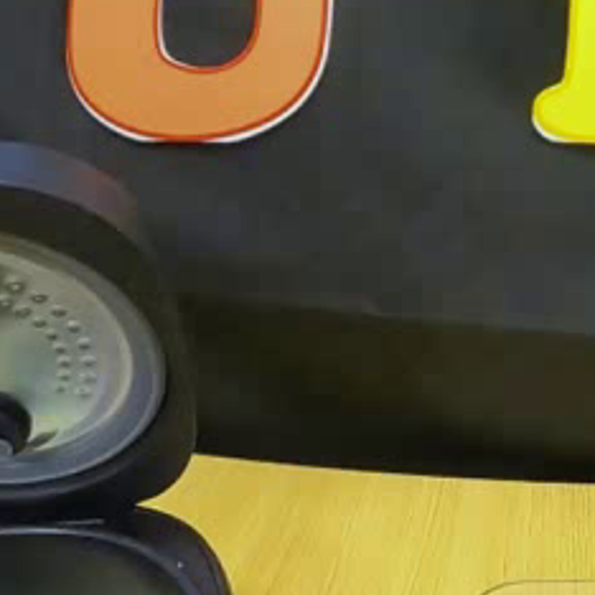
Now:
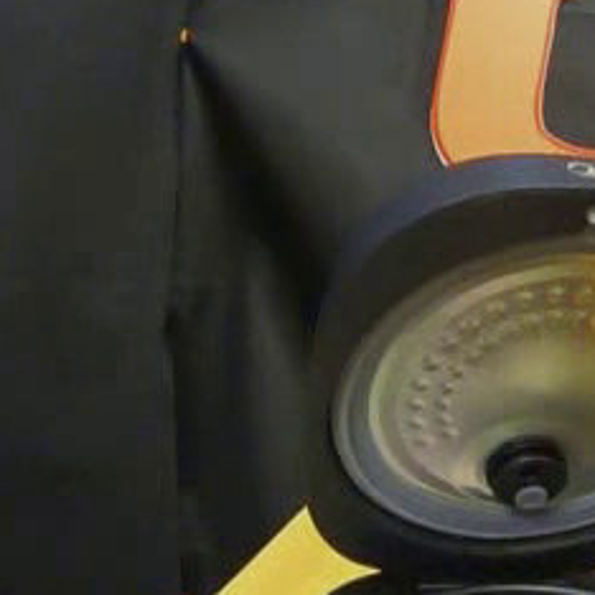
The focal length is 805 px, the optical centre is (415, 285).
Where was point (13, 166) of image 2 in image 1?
out of view
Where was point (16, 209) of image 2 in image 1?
out of view
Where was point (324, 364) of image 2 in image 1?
out of view
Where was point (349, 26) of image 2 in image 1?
out of view
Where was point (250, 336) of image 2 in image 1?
out of view
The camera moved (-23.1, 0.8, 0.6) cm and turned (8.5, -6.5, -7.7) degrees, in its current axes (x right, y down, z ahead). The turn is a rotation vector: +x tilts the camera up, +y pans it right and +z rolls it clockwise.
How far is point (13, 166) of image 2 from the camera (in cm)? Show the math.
Same point in image 1: out of view, so can't triangulate
Depth ~ 70.0 cm
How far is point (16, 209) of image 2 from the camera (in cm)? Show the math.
Same point in image 1: out of view, so can't triangulate
Depth ~ 71.0 cm
